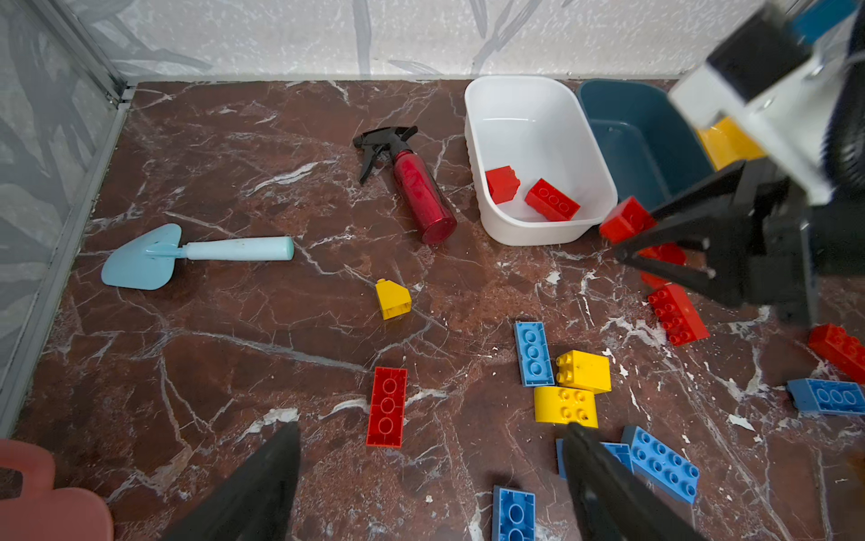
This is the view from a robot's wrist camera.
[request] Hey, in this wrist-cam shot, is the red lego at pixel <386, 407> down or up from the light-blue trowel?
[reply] down
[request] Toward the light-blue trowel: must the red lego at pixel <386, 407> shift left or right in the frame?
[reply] left
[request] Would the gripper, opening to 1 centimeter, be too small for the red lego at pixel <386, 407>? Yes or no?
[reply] yes
